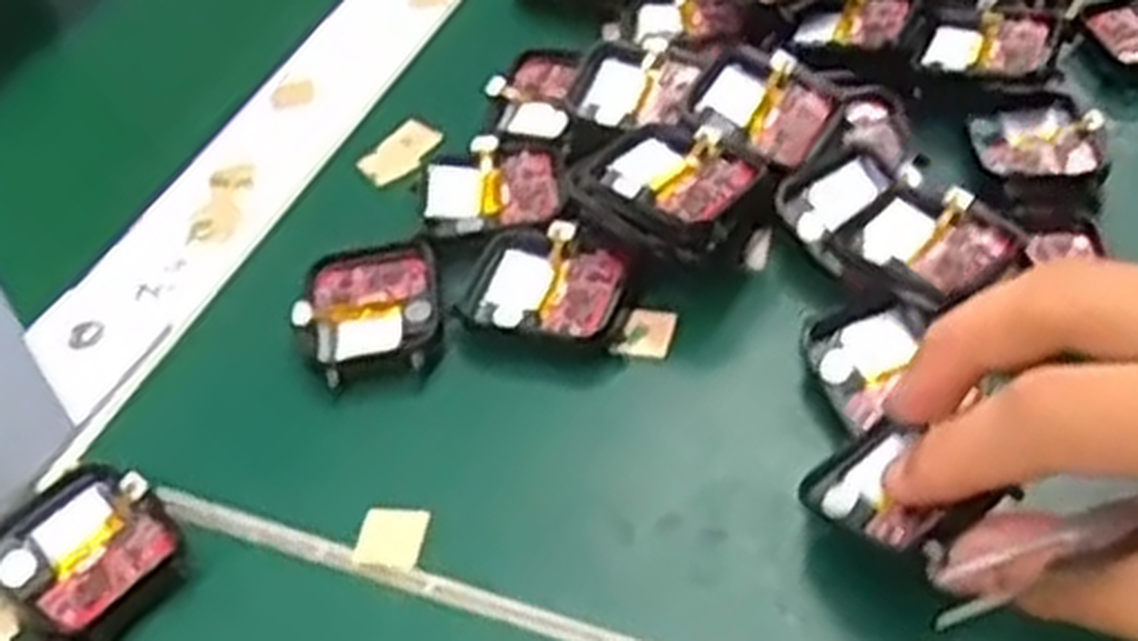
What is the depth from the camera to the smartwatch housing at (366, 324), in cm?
39.4
